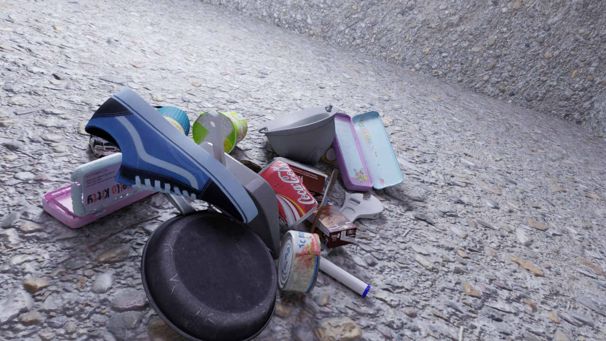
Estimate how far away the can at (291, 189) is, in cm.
71.7
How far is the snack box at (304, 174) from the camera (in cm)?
85.7
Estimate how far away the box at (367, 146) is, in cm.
103.0
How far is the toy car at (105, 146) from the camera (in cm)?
78.4
